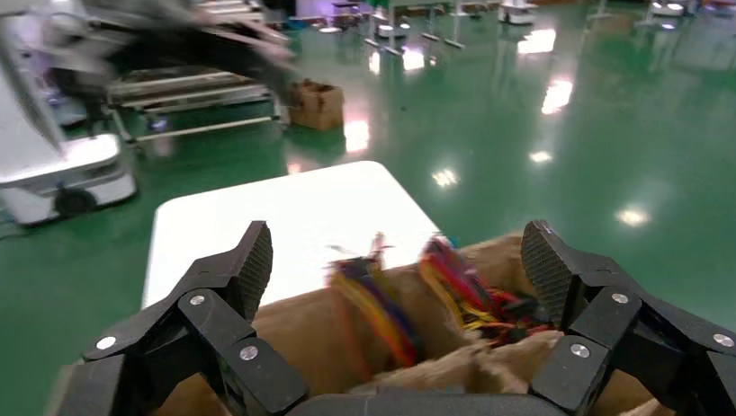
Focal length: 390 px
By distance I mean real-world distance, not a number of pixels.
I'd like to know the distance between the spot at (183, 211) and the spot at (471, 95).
299 cm
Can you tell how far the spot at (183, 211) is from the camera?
97 cm
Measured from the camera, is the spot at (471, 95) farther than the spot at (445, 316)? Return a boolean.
true
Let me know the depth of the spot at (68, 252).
182 cm
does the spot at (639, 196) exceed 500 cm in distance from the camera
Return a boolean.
false
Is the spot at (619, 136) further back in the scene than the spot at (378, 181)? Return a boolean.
true
